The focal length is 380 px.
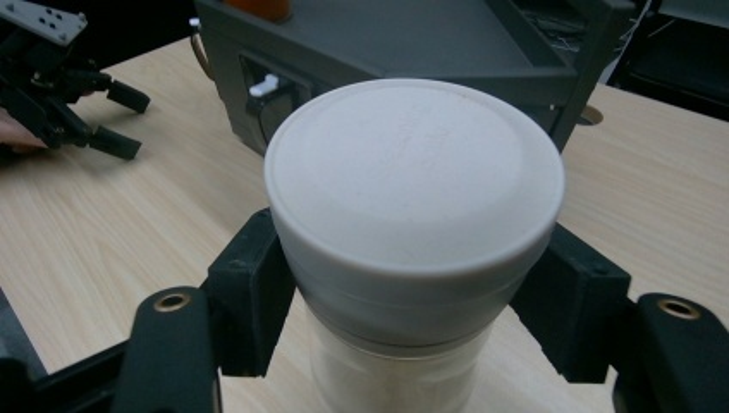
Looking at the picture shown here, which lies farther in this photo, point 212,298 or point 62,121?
point 62,121

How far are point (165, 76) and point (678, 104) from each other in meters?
1.086

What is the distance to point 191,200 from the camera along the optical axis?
12.91 inches

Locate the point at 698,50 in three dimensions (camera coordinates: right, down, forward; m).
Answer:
(0.887, -0.411, 0.985)

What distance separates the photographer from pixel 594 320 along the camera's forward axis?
7.0cm

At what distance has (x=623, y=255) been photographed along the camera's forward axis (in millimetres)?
289

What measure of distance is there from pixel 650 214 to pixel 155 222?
419 mm

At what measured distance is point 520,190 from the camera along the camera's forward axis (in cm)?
6.6

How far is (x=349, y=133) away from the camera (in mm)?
77

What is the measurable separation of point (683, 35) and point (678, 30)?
0.038 meters

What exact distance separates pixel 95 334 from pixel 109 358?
233mm

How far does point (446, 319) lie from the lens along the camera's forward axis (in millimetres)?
65

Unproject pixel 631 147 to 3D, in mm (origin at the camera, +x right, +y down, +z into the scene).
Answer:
(274, -60, 379)

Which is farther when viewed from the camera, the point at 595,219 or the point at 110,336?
the point at 595,219

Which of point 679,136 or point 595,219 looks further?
point 679,136

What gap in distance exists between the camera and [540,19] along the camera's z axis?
2.393 meters

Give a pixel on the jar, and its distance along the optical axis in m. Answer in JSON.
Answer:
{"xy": [413, 198], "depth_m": 0.065}

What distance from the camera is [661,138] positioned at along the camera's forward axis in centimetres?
38.7
